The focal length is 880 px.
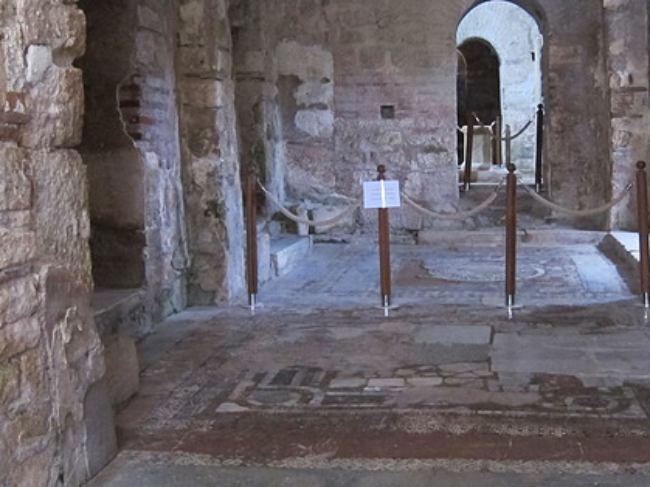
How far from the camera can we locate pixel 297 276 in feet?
27.2

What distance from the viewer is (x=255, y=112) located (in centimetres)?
927

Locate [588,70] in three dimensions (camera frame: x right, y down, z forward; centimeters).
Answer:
(313, -205, 1010)

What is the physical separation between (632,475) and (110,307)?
3.37m

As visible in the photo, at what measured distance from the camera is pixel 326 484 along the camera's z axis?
3341mm

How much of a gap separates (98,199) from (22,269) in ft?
10.3

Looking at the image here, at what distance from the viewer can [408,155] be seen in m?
10.9

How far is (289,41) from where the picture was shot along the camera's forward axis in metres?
10.7

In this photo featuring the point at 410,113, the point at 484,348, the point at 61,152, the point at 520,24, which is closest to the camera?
the point at 61,152

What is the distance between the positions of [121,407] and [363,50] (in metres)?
7.20

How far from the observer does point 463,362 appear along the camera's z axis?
4.91 metres

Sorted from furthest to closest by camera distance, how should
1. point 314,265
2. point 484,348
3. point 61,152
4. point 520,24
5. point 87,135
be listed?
1. point 520,24
2. point 314,265
3. point 87,135
4. point 484,348
5. point 61,152

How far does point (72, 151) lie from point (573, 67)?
7.99 meters

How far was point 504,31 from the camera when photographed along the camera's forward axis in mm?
18789

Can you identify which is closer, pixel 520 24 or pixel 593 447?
pixel 593 447

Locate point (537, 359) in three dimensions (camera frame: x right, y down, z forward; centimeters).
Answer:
(121, 66, 491)

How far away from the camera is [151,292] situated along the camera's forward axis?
6297 mm

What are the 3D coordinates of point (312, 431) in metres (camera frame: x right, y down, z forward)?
(-0.05, 0.83, 3.93)

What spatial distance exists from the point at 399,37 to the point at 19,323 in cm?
824

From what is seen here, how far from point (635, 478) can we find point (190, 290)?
4361mm

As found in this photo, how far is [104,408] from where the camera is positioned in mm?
3671

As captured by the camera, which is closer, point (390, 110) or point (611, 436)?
point (611, 436)

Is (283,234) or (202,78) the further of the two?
(283,234)
